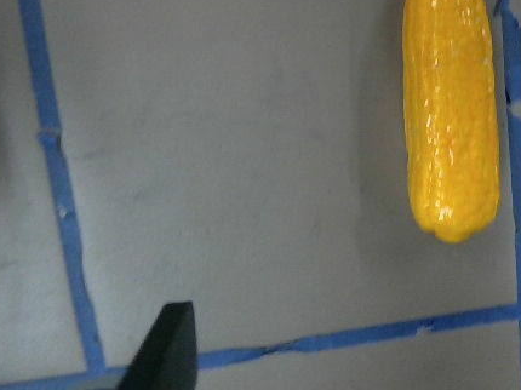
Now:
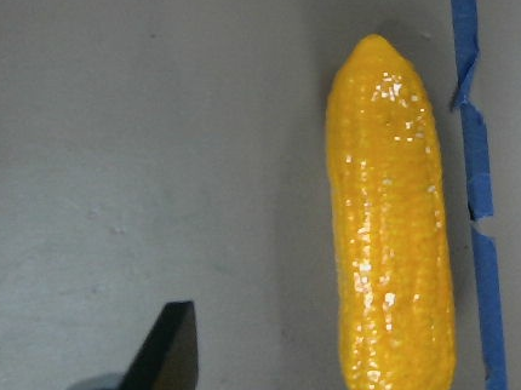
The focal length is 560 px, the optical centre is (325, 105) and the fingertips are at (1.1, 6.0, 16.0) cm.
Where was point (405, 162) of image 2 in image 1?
[467, 40]
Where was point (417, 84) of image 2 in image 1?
out of view
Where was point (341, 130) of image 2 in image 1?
[418, 17]
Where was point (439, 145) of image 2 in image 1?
[490, 31]
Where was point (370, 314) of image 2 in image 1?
[438, 155]
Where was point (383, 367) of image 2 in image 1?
[447, 196]
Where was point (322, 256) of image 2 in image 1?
[392, 129]
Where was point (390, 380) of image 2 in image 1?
[452, 206]
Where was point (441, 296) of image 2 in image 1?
[491, 143]
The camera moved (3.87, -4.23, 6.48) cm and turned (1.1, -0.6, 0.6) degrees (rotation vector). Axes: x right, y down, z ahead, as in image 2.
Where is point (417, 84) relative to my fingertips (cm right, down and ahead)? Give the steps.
Same point in image 1: out of view, so can't triangulate
Depth by eye: about 19.3 cm
Right of the camera = (x - centre x) * depth / focal length = (417 - 325) * 19.3 / 560 = 3.2 cm
Down from the camera = (y - centre y) * depth / focal length = (84 - 105) * 19.3 / 560 = -0.7 cm
From the fingertips = (right, down, depth) - fingertips = (3.2, -0.7, 19.3) - (1.1, 6.0, 16.0) = (2.1, -6.7, 3.3) cm
Would closing now pinch that exact spot? no
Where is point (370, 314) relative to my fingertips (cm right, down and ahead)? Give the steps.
Same point in image 1: (438, 155)
Lens distortion: small
With the camera's turn undone = (438, 155) rotated by (-1.1, 0.6, -0.6) degrees = (445, 165)
Disparity in y = 165 - 314 = -149 px
Pixels from centre = 165 - 105 = 60 px
Depth = (focal length * move down - pixels from centre * move ahead) / disparity = (560 * (-4.23) - 60 * 6.48) / (-149) = (-2368.8 - 388.8) / (-149) = -2757.6 / (-149) = 18.5 cm
Right of the camera = (x - centre x) * depth / focal length = (370 - 325) * 18.5 / 560 = 1.5 cm
Down from the camera = (y - centre y) * depth / focal length = (314 - 105) * 18.5 / 560 = 6.9 cm
From the fingertips = (right, down, depth) - fingertips = (1.5, 6.9, 18.5) - (1.1, 6.0, 16.0) = (0.4, 0.9, 2.5) cm
Would closing now pinch that exact spot? no
